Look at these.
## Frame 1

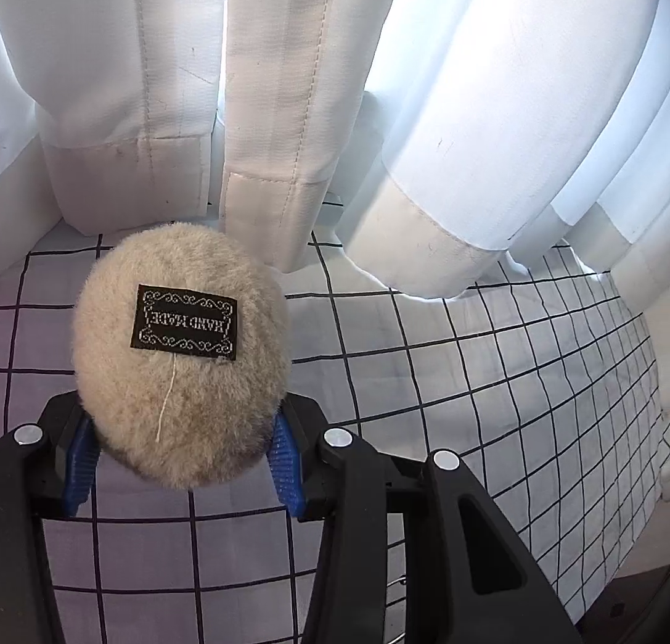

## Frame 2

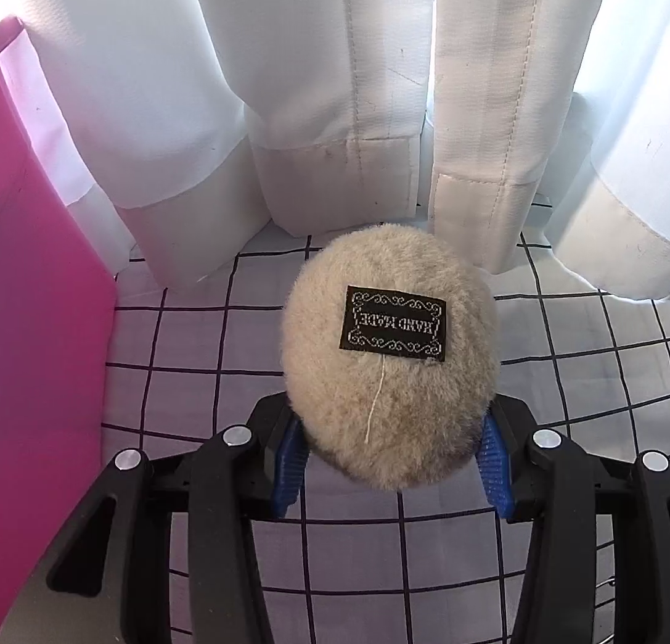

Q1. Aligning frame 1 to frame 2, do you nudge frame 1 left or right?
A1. Right.

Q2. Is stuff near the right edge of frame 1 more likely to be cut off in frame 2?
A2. Yes.

